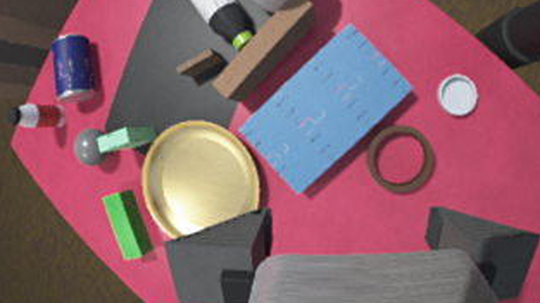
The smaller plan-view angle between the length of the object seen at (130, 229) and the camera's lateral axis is 71°.
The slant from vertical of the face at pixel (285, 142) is 90°.
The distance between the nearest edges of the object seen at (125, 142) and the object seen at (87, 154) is 3 cm.
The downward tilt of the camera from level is 76°.
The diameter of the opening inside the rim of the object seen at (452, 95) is 5 cm.
